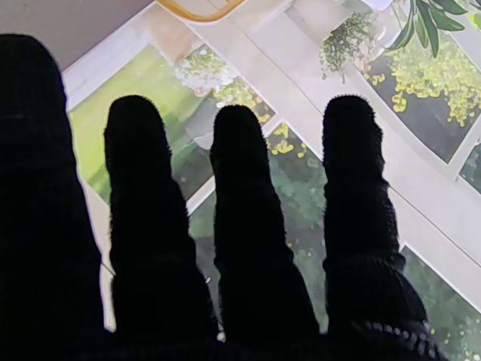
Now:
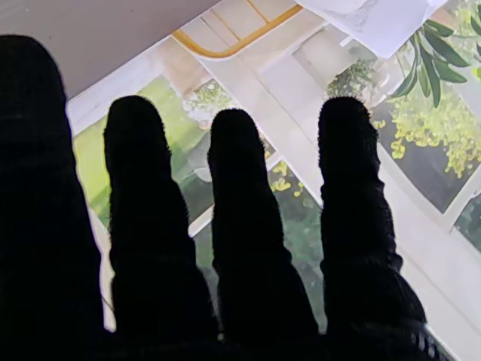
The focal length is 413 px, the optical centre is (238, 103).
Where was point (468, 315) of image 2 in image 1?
[478, 260]
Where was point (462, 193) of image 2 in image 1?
[465, 141]
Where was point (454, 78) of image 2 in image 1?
[451, 26]
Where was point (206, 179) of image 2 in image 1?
[206, 150]
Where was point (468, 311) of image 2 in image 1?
[478, 257]
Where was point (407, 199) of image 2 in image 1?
[411, 151]
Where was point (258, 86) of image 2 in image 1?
[252, 47]
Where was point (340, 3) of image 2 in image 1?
out of view
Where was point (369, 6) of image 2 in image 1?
out of view
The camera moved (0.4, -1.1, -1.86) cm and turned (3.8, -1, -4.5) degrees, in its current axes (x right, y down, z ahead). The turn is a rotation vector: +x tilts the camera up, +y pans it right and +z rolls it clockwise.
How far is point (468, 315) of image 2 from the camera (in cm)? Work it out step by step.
Match in image 1: (478, 260)
Lens distortion: small
Without the rotation = (478, 260) rotated by (-3.8, 1, 4.5) degrees = (480, 314)
Shift in x = 480 - 468 = 12 px
Pixels from centre = 480 - 238 = 242 px
Depth = (focal length * move right - pixels from centre * move ahead) / shift = (413 * 0.4 - 242 * (-1.86)) / 12 = (165.2 - (-450.12)) / 12 = 615.32 / 12 = 51.3 cm
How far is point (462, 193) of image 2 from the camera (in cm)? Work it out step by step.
Match in image 1: (465, 141)
Lens distortion: small
Without the rotation = (465, 141) rotated by (-3.8, 1, 4.5) degrees = (472, 188)
Shift in x = 472 - 462 = 10 px
Pixels from centre = 472 - 238 = 234 px
Depth = (focal length * move right - pixels from centre * move ahead) / shift = (413 * 0.4 - 234 * (-1.86)) / 10 = (165.2 - (-435.24)) / 10 = 600.44 / 10 = 60.0 cm
